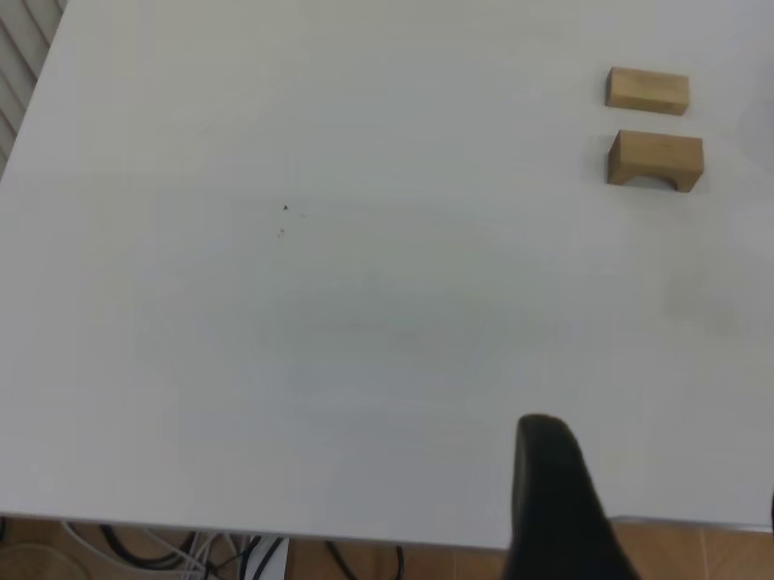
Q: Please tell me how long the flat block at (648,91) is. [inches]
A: 2.5
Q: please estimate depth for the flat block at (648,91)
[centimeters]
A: 57.5
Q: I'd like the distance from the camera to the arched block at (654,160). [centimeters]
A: 52.7
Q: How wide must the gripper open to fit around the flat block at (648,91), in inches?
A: 1.2
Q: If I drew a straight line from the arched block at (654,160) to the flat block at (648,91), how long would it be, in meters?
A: 0.079
